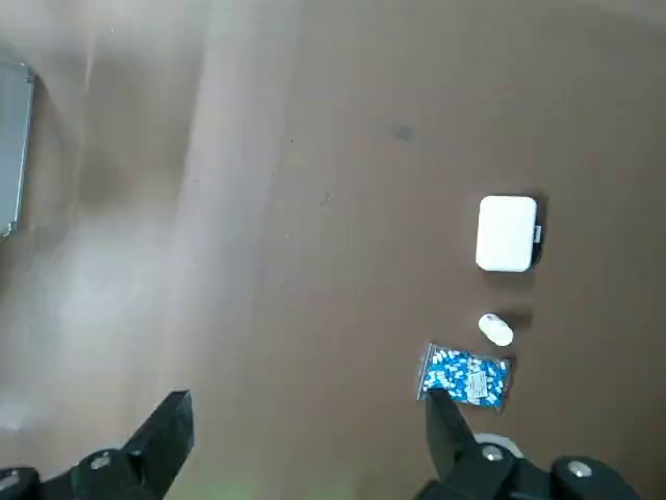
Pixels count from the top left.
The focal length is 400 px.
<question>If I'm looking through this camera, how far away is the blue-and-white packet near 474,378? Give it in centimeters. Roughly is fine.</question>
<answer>63 cm</answer>
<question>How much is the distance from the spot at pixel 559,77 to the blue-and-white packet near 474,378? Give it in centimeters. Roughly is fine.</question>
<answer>47 cm</answer>
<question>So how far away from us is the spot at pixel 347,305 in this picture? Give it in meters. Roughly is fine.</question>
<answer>0.63 m</answer>
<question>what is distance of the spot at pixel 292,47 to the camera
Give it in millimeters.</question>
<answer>570 mm</answer>
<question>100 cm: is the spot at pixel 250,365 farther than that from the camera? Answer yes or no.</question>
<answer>no</answer>
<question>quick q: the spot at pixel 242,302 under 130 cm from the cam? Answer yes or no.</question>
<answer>yes</answer>
